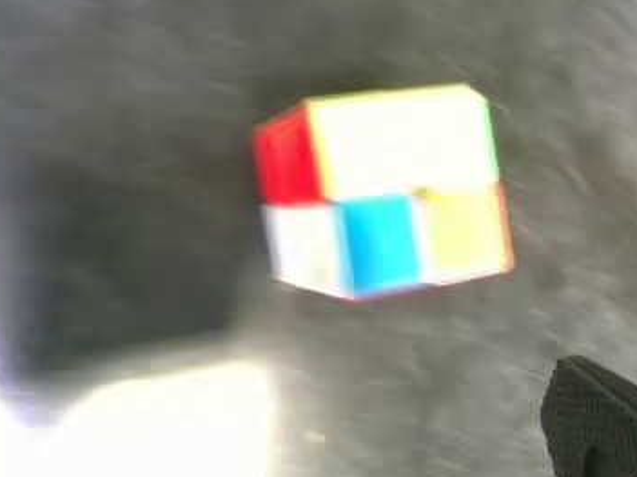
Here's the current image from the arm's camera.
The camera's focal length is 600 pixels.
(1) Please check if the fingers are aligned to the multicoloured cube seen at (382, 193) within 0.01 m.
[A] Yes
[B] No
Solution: [B] No
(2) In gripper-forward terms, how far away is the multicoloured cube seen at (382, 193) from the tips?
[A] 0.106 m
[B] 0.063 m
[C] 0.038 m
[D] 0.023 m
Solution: [B] 0.063 m
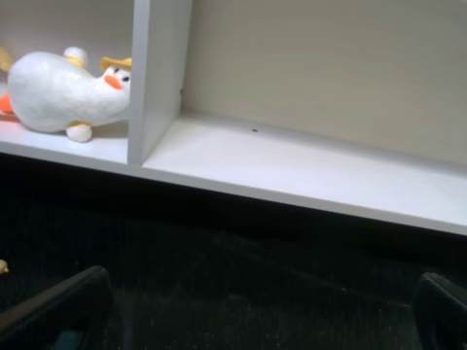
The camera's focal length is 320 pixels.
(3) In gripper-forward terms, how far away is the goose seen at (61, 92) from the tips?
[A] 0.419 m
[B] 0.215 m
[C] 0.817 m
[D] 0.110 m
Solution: [B] 0.215 m
